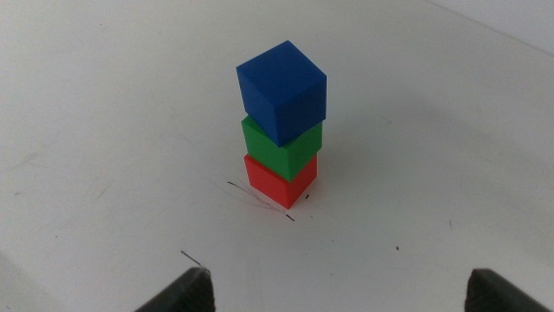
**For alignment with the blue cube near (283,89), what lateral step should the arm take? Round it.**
About 3 cm left.

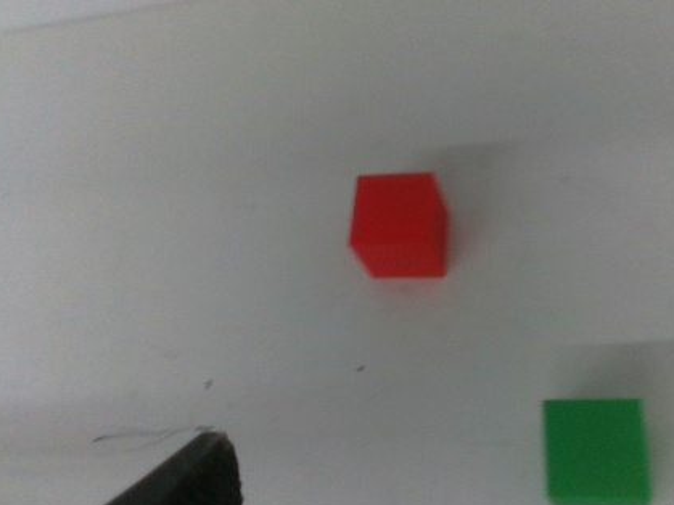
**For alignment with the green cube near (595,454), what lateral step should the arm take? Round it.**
About 8 cm right.

